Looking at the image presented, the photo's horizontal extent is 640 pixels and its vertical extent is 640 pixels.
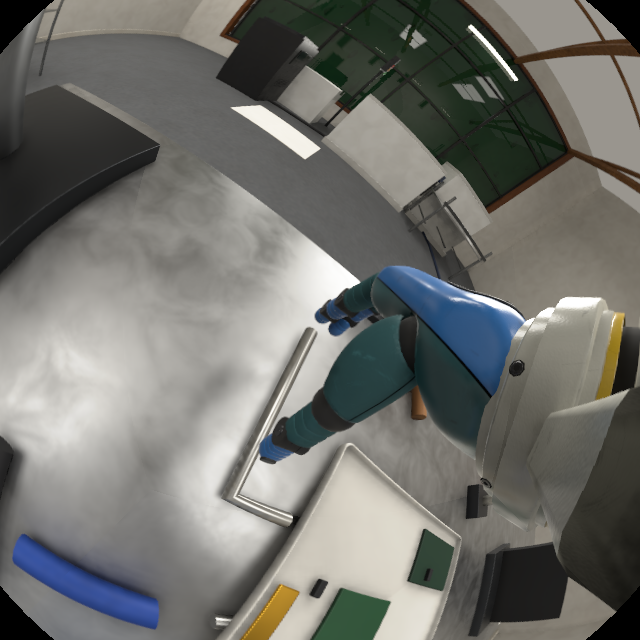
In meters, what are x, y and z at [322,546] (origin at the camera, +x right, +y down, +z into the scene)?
(0.002, 0.221, 0.174)

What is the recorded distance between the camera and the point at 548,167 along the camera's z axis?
404.5cm

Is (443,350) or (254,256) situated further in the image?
(254,256)

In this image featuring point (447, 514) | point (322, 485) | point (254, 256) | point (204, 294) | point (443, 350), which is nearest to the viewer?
point (443, 350)

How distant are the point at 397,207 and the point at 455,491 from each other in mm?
4827

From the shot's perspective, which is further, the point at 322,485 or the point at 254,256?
the point at 254,256

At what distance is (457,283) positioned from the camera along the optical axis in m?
5.20

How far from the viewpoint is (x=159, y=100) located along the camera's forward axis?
4.921ft

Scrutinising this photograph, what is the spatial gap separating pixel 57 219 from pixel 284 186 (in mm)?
2279

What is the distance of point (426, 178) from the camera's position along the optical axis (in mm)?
3764

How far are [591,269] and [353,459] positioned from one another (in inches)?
300.66

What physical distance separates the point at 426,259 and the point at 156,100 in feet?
15.13

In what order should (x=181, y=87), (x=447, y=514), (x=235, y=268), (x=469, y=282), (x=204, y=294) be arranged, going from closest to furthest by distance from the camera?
(x=204, y=294), (x=235, y=268), (x=447, y=514), (x=181, y=87), (x=469, y=282)

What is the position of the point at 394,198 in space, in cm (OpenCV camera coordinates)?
(140.9, -229.8, 422.1)

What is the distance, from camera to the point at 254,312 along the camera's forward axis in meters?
0.27

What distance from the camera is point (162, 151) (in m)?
0.27

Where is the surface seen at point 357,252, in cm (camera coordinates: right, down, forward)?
(37.1, -66.7, 239.9)

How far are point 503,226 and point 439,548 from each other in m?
8.59

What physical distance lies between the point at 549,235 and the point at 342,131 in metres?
6.83

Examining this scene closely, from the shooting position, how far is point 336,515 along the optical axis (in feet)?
0.67

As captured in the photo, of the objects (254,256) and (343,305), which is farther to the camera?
(254,256)

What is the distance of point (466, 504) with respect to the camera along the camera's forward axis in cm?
37.6

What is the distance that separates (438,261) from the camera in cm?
475.6
